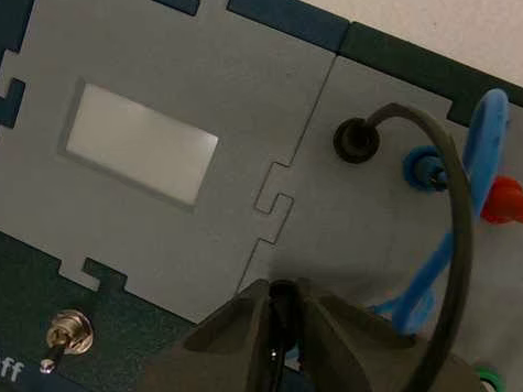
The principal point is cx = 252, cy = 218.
Query: in camera coordinates (x right, y down, z forward), what is the position of the red plug? use cm.
Result: (7.1, -0.4, 12.6)
Query: camera frame is x right, y down, z forward. where is the black socket, in cm?
Result: (3.2, -2.3, 14.1)
